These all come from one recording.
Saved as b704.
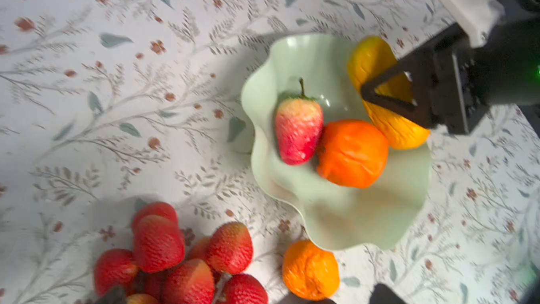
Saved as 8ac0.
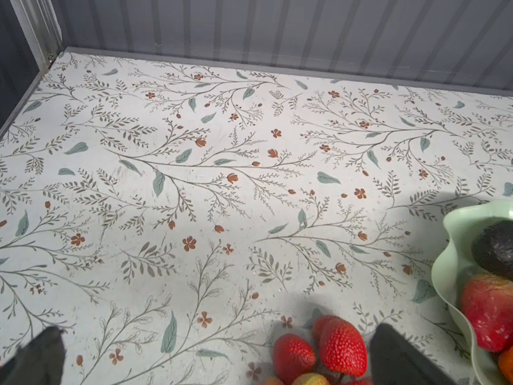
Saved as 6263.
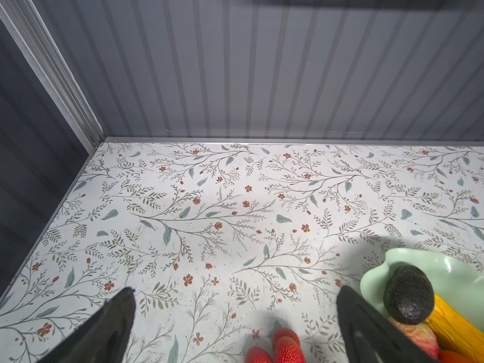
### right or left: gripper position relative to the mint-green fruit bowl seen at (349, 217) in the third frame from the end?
left

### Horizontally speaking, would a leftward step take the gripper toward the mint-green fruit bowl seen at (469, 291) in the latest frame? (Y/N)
N

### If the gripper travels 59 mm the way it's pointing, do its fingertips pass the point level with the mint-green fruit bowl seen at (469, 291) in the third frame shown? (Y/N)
N

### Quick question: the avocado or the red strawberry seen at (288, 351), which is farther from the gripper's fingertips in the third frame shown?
avocado

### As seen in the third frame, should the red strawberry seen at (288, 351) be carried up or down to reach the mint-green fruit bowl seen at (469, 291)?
up

